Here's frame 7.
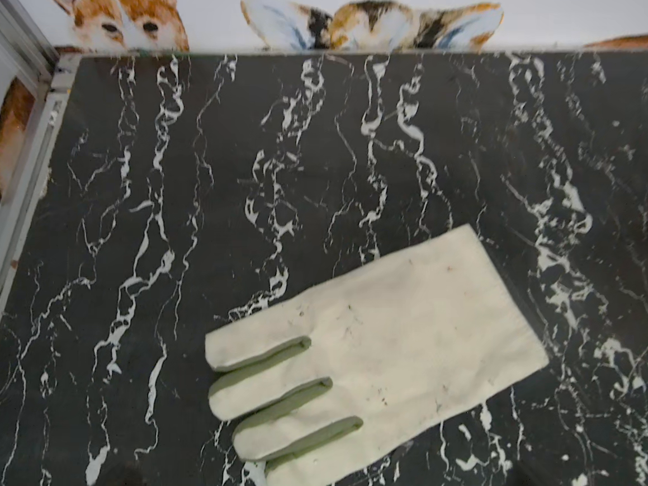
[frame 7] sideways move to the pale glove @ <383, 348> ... 5 cm right.
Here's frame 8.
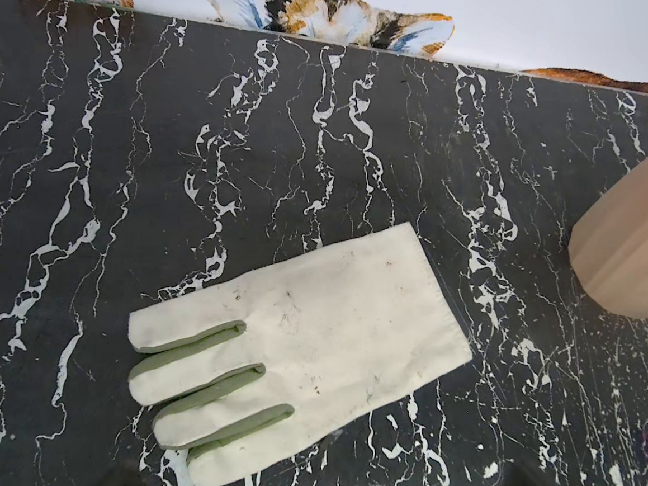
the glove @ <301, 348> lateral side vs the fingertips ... Left.
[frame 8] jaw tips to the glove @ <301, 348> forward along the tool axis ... 18 cm.
